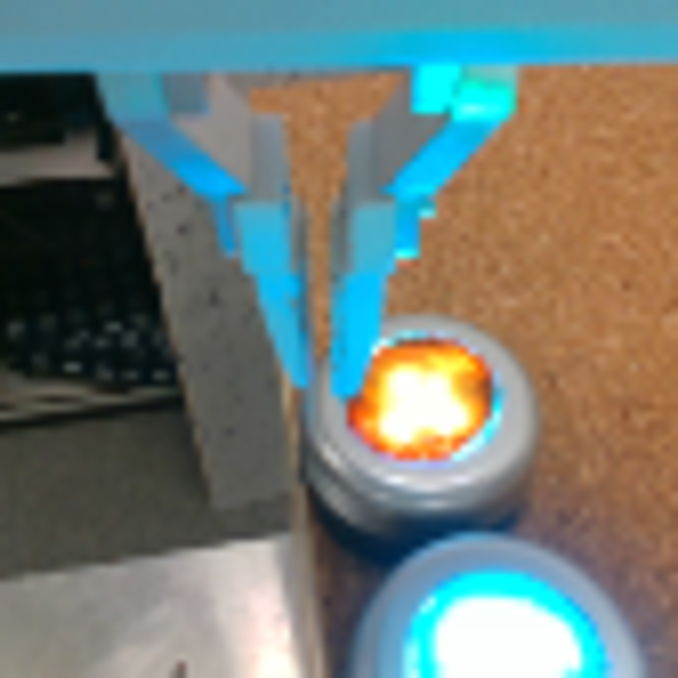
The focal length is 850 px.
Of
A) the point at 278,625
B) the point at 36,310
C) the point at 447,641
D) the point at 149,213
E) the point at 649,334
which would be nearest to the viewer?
the point at 447,641

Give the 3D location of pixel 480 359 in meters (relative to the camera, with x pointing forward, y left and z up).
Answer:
(0.243, -0.038, -0.005)

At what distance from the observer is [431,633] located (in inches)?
7.51

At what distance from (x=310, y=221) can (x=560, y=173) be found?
0.354 ft

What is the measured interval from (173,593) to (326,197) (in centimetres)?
46.0

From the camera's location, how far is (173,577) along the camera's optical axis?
0.708 meters

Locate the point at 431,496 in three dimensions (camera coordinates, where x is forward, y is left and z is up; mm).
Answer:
(221, -22, -41)

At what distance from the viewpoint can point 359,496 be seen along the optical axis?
8.89 inches

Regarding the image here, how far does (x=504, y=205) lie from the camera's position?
0.344 meters

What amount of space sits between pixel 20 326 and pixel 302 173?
1515 millimetres

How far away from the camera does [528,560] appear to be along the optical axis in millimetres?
205

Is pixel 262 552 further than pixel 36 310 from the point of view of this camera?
No

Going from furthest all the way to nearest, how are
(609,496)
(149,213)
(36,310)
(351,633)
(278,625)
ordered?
1. (36,310)
2. (149,213)
3. (278,625)
4. (609,496)
5. (351,633)

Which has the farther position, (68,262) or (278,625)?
(68,262)

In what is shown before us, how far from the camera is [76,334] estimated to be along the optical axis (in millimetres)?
1788

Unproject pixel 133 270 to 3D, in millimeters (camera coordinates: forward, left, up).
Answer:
(1733, 436, 143)

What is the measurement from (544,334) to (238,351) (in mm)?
1047

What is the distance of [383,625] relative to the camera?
0.196 metres

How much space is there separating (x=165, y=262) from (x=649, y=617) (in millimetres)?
1000

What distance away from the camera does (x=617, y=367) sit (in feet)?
0.958

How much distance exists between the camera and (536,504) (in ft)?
0.850

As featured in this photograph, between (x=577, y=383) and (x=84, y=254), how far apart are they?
4.949 ft

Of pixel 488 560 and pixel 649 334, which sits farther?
pixel 649 334
